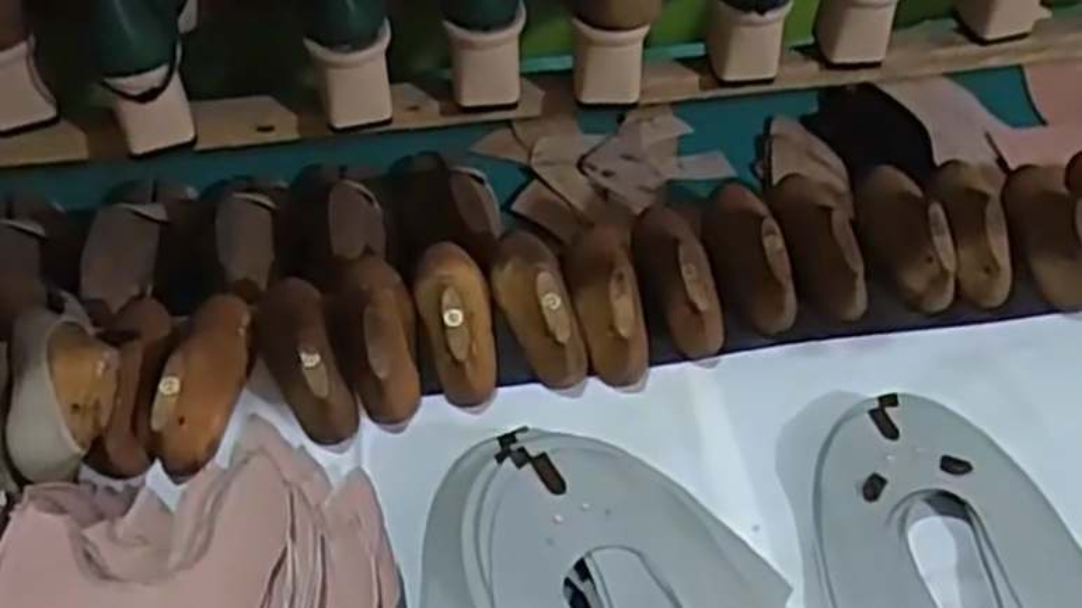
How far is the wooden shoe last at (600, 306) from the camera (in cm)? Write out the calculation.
Edge pixels: (586, 228), (633, 385)
Actual size ≈ 11.5 cm
Size in the image = √((633 − 586)² + (385 − 228)²) = 164 px
Focal length ≈ 1070 px
Distance from the camera = focal length × actual size / size in the image = 1070 × 11.5 / 164 = 75.0 cm
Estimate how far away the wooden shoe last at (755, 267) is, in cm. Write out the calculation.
Edge pixels: (724, 182), (778, 334)
Actual size ≈ 11.6 cm
Size in the image = √((778 − 724)² + (334 − 182)²) = 161 px
Distance from the camera = focal length × actual size / size in the image = 1070 × 11.6 / 161 = 77.1 cm
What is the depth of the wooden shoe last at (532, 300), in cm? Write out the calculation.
Edge pixels: (510, 230), (562, 389)
Actual size ≈ 11.7 cm
Size in the image = √((562 − 510)² + (389 − 230)²) = 167 px
Distance from the camera = focal length × actual size / size in the image = 1070 × 11.7 / 167 = 75.0 cm
